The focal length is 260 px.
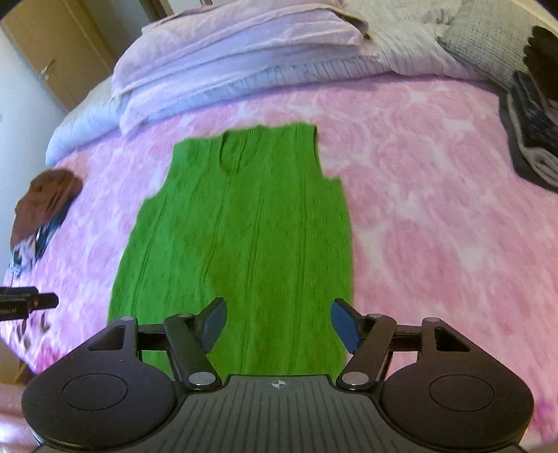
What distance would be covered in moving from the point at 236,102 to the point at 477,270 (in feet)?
2.270

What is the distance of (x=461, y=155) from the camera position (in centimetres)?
38.8

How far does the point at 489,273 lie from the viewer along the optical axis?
28.2 cm

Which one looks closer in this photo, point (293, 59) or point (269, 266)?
point (269, 266)

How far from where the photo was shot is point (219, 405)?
0.047 metres

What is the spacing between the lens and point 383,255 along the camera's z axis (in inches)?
13.66

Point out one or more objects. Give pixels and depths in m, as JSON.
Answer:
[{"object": "vest", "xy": [244, 227], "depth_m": 0.418}]

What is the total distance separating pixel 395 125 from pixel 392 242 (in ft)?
0.916

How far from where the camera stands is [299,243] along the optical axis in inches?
14.82

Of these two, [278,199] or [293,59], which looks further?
[293,59]

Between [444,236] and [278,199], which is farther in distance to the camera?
[278,199]

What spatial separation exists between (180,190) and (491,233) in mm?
582

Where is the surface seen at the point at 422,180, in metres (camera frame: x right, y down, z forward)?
(0.259, -0.100, 0.389)

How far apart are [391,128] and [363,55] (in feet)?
0.796

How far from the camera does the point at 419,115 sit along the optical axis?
1.524 feet

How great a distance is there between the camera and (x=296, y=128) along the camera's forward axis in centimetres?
50.9

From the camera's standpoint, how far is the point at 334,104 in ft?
1.802

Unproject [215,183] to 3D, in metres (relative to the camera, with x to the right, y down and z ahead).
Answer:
(-0.112, -0.106, 0.488)
